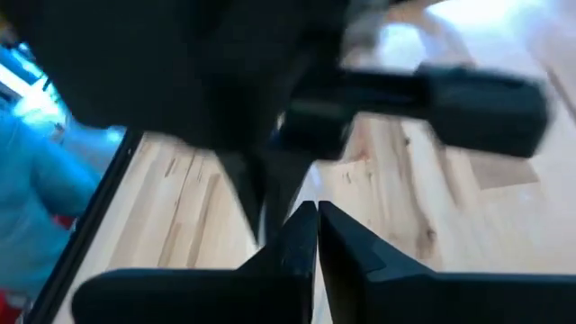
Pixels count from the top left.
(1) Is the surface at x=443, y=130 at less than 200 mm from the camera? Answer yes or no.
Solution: yes
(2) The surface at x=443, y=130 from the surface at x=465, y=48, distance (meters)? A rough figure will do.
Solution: 0.35 m
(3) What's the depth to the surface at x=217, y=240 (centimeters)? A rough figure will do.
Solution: 34 cm
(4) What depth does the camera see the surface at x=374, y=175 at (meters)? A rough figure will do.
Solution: 0.31 m
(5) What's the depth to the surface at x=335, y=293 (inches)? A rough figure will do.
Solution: 3 in
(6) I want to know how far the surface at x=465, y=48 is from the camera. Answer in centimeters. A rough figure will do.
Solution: 36 cm
